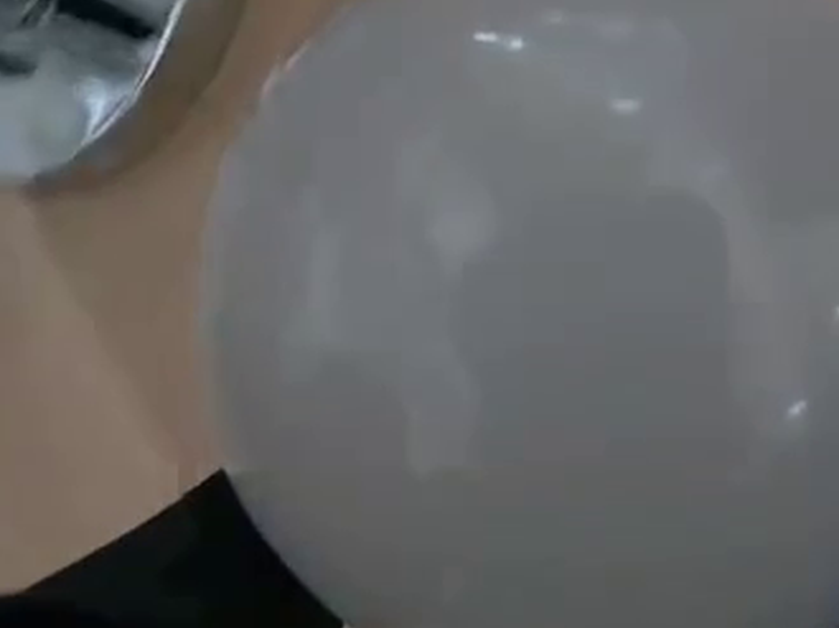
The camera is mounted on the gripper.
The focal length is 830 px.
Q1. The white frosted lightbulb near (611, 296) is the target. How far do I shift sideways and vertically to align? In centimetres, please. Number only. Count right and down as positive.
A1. [+0.1, -3.3]

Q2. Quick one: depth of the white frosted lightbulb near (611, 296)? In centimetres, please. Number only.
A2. 6.0

